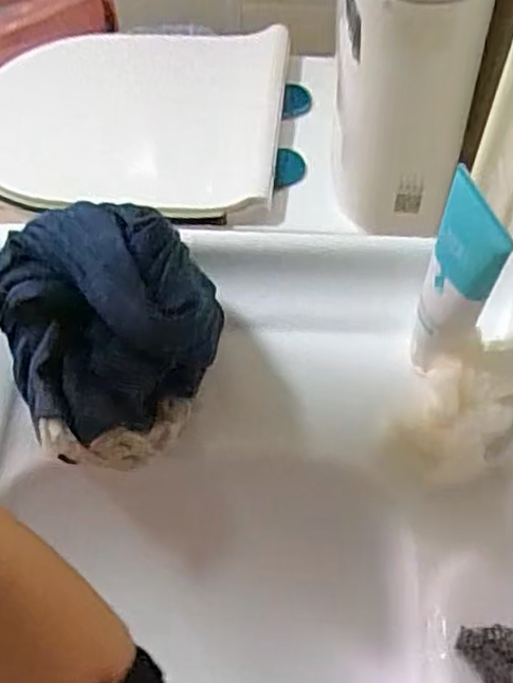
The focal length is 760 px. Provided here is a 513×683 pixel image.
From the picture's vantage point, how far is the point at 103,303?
1.566 feet

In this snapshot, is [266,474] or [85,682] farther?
[266,474]

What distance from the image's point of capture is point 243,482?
0.53 metres

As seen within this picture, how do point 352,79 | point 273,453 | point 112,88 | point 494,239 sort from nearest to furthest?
point 494,239
point 273,453
point 352,79
point 112,88

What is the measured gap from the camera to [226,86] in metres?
1.30

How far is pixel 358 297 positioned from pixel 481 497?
0.17 metres

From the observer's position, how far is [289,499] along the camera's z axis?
1.742 feet

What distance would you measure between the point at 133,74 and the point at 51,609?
1.19 m

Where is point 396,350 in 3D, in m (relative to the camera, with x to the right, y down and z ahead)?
(0.101, 0.007, 0.549)

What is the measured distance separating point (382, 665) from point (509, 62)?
49.6 cm

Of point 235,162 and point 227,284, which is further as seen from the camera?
point 235,162

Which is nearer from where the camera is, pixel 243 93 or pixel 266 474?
pixel 266 474

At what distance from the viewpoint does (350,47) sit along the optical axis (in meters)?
0.89

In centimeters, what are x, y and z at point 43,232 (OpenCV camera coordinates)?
(-13.3, -6.8, 48.4)

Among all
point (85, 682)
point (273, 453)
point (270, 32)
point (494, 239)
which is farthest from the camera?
point (270, 32)

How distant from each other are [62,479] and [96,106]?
102.2 centimetres

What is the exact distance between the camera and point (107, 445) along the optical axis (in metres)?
0.47

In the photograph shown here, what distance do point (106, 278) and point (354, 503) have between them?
224 millimetres

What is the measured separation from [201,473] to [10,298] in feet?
0.57

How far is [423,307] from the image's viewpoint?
495 millimetres

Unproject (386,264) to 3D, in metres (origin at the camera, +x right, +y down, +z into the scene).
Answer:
(0.095, -0.056, 0.555)

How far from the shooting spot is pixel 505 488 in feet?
1.58

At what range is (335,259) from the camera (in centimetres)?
55.9
